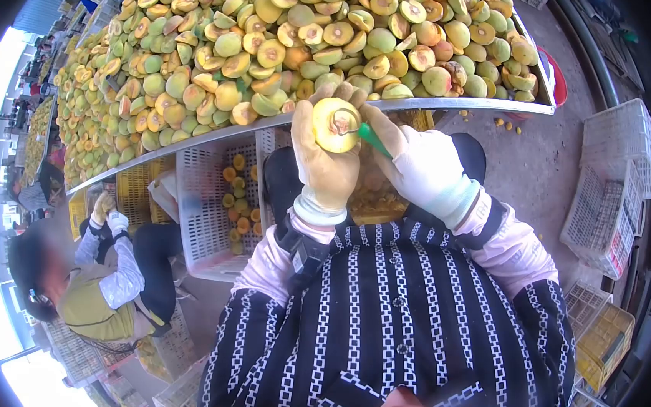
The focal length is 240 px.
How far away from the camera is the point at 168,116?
47.4cm

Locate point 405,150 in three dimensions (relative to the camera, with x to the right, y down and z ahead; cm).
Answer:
(8.2, -5.4, 22.7)

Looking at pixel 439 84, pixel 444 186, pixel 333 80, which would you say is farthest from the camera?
pixel 333 80

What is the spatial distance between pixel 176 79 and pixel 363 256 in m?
0.542

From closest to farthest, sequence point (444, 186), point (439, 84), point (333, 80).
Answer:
point (444, 186) → point (439, 84) → point (333, 80)

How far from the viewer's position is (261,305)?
262 mm

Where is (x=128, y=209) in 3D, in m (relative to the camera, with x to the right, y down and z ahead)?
(-1.071, 0.027, 0.946)

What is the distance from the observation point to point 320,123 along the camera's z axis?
246mm

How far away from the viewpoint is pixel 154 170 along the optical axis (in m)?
0.825

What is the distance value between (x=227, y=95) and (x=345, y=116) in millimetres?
289

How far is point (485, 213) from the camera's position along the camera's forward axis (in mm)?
221

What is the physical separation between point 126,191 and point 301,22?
122.7cm

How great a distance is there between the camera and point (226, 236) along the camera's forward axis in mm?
995

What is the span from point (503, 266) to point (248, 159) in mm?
980

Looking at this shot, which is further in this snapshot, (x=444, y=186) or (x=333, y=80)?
(x=333, y=80)

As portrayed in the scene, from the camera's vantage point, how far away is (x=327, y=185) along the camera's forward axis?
260 millimetres

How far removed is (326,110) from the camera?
0.244 metres

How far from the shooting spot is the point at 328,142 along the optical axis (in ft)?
0.841

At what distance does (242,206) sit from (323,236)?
754 millimetres

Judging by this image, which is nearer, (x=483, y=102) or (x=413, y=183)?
(x=413, y=183)

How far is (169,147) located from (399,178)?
0.606 meters

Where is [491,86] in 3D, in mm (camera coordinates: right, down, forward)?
(358, -252, 364)
